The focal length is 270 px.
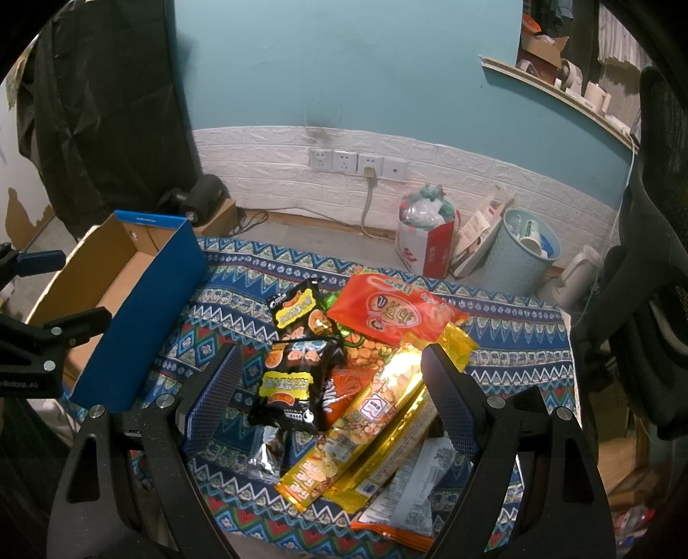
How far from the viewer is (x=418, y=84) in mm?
578

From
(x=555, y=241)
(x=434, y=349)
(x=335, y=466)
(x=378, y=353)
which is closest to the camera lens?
(x=434, y=349)

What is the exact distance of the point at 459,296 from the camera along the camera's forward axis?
374 mm

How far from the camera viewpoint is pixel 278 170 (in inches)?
36.36

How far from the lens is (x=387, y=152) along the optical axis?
2.545 feet

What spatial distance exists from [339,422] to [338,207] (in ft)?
2.842

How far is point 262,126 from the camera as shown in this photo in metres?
0.795

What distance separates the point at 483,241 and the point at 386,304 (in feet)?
2.109

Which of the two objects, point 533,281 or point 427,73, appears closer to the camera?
point 427,73

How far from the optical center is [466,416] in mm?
67

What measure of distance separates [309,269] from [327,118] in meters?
0.590

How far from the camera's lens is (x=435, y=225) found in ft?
2.370

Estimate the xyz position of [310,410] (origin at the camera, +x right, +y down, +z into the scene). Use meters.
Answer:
(-0.021, 0.120, 0.220)

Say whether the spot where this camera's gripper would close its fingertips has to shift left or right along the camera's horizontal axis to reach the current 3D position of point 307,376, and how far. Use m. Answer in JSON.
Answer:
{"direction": "left", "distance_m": 0.025}

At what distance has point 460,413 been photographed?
0.233 feet

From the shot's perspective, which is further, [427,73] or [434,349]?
[427,73]

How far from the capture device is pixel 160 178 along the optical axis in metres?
0.775

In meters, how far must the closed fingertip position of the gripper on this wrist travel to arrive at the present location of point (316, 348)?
0.141

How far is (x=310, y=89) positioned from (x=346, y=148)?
233 millimetres

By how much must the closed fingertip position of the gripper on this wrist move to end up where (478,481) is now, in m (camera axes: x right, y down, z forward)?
(0.033, 0.011, -0.088)

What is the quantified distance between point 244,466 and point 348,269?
0.311 metres

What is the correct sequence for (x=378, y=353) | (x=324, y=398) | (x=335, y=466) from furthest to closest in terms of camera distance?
(x=378, y=353) → (x=324, y=398) → (x=335, y=466)

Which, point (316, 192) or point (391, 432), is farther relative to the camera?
point (316, 192)

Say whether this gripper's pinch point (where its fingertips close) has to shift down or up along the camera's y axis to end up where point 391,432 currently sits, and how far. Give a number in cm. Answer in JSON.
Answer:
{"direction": "down", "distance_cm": 10.7}

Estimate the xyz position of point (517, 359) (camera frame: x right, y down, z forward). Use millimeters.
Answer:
(281, 124, 320)

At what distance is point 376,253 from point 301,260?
23.42 inches

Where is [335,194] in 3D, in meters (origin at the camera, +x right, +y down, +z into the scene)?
(0.008, -0.309, 0.949)
